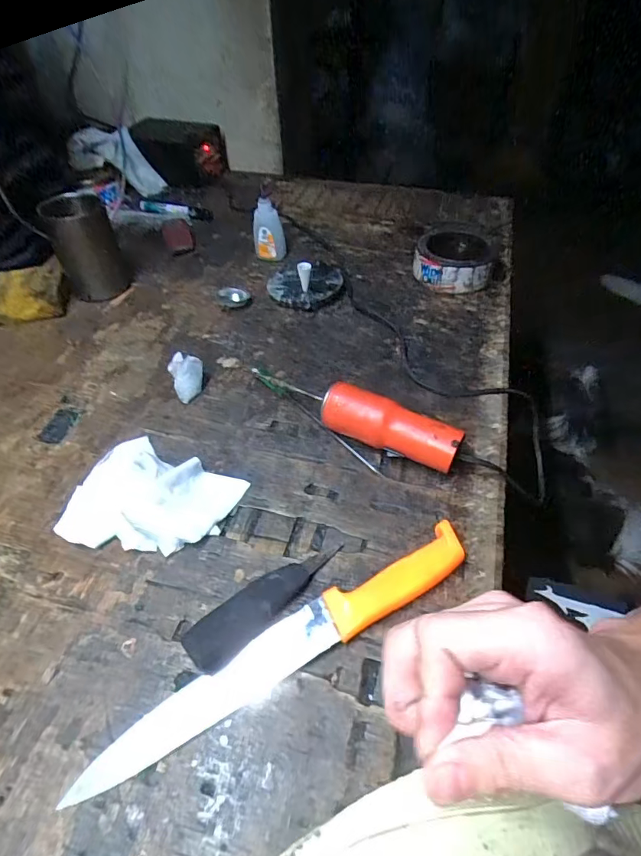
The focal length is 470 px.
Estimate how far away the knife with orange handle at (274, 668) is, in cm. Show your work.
Opposite edges: (58, 804), (462, 544)
True size across the line of sight ~ 32.5 cm
Size in pixels = sqrt((462 - 58)**2 + (804 - 544)**2) = 480 px
Depth = focal length * true size / size in pixels = 470 * 32.5 / 480 = 31.8 cm
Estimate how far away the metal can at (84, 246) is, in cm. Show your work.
Opposite edges: (61, 193), (113, 299)
True size across the line of sight ~ 15.2 cm
Size in pixels = sqrt((113 - 61)**2 + (299 - 193)**2) = 118 px
Depth = focal length * true size / size in pixels = 470 * 15.2 / 118 = 60.5 cm
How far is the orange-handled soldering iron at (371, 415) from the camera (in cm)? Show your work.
Opposite edges: (252, 371), (456, 454)
True size across the line of sight ~ 20.8 cm
Size in pixels = sqrt((456 - 252)**2 + (454 - 371)**2) = 220 px
Depth = focal length * true size / size in pixels = 470 * 20.8 / 220 = 44.4 cm
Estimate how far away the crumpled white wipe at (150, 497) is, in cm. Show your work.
Opposite edges: (89, 472), (219, 533)
True size across the line of sight ~ 12.1 cm
Size in pixels = sqrt((219 - 89)**2 + (533 - 472)**2) = 144 px
Depth = focal length * true size / size in pixels = 470 * 12.1 / 144 = 39.5 cm
